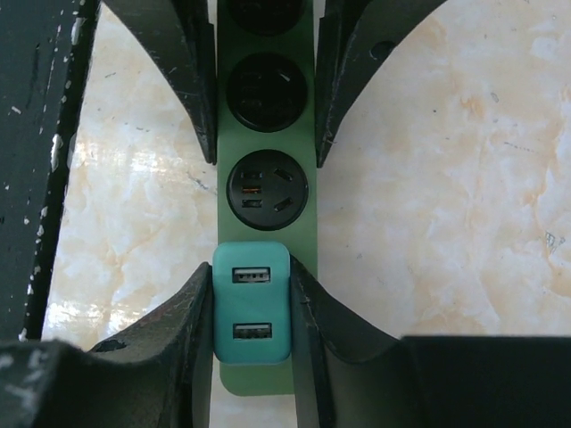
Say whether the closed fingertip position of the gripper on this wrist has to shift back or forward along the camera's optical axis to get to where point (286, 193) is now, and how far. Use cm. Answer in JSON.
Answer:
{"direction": "forward", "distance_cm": 2.5}

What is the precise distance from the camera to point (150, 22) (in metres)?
0.110

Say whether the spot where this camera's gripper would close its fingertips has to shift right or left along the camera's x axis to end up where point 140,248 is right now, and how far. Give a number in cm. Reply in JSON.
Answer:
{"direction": "left", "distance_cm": 6.4}

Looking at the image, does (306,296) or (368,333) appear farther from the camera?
(306,296)

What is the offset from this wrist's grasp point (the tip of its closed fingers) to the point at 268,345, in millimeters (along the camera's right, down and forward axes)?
(5, 21, -24)

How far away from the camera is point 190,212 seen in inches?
7.83

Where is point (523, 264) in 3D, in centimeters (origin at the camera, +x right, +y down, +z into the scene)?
(13.3, 2.8, 22.0)

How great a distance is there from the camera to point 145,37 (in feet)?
0.380

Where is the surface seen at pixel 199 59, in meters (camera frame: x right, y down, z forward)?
(-0.031, -0.056, 0.139)

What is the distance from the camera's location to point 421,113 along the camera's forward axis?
0.216 m

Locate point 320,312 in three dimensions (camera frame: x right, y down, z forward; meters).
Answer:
(0.008, 0.024, 0.093)

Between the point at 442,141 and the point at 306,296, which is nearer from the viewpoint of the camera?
the point at 306,296

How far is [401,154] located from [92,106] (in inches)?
6.51

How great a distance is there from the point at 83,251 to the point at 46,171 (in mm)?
44

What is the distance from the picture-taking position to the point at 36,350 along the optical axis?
0.032 m

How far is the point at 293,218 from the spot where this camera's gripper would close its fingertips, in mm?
34

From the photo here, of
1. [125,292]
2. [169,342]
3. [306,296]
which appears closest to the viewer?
[169,342]

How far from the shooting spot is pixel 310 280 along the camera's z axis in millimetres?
119

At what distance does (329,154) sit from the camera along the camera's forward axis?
0.209 metres

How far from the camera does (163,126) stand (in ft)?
0.651

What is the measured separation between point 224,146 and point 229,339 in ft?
0.289

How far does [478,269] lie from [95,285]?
206 millimetres

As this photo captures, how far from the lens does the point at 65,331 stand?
190mm

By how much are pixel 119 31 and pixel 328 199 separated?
141 mm

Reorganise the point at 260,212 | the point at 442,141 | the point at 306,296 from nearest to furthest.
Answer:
the point at 306,296
the point at 260,212
the point at 442,141

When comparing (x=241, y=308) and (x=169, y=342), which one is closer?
(x=169, y=342)

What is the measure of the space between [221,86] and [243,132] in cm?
2.3
